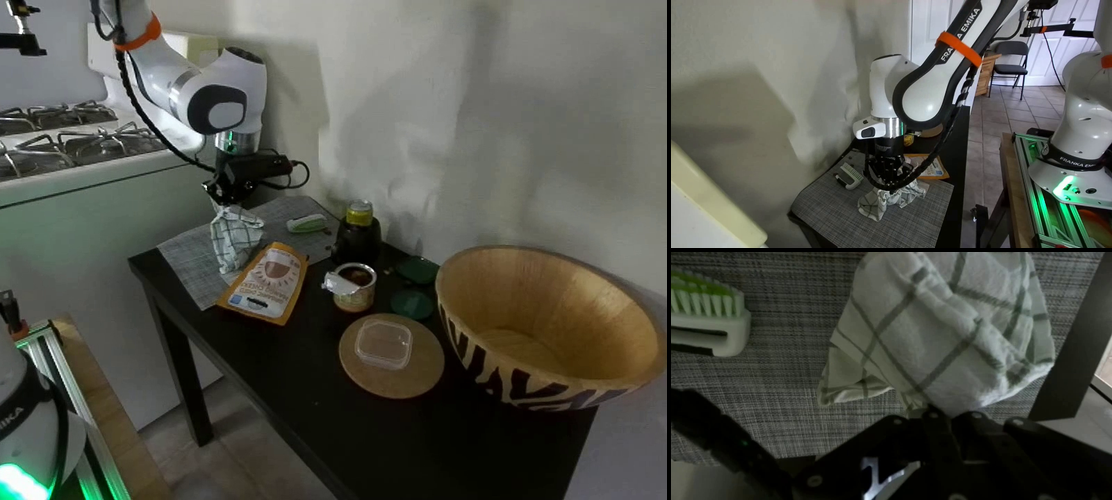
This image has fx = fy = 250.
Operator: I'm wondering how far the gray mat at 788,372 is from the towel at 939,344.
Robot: 16.6 centimetres
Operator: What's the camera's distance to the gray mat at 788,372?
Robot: 23.8 centimetres
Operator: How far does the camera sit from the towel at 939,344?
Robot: 12.6 centimetres
